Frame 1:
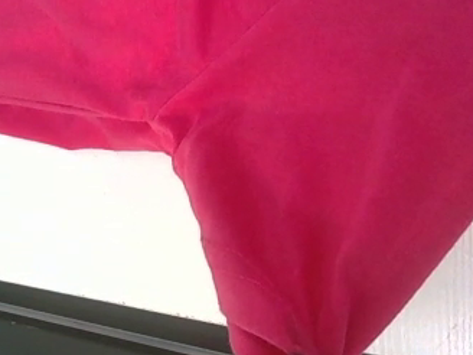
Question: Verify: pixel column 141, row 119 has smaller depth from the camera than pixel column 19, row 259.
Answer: Yes

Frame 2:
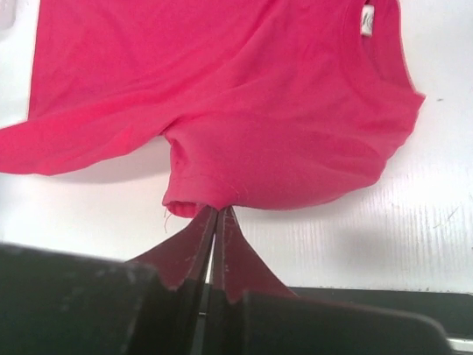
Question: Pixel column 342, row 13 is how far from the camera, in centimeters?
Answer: ~37.3 cm

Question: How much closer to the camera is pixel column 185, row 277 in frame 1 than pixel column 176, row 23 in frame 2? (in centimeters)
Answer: 9.9 cm

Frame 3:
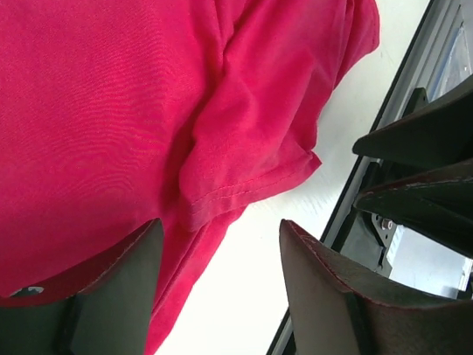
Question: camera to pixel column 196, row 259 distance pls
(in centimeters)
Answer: ~19.4 cm

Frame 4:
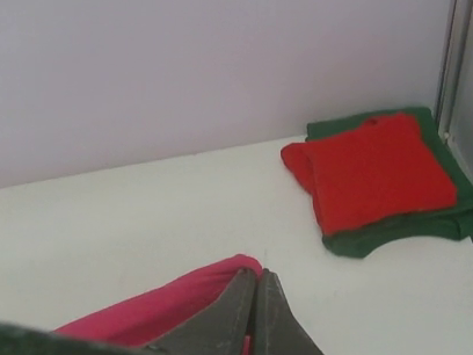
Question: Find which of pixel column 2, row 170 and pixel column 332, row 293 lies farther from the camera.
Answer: Pixel column 2, row 170

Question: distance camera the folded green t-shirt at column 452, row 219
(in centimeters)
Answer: ~60.4 cm

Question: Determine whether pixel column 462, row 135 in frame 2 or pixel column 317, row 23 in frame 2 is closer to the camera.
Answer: Pixel column 462, row 135 in frame 2

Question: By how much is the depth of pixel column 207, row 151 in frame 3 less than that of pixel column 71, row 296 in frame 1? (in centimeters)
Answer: 25.4 cm

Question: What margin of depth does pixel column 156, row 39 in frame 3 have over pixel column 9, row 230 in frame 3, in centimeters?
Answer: ~3.3 cm

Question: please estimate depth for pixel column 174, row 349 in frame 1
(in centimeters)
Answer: ~38.2 cm

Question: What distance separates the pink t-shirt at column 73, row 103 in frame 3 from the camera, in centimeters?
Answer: ~13.5 cm

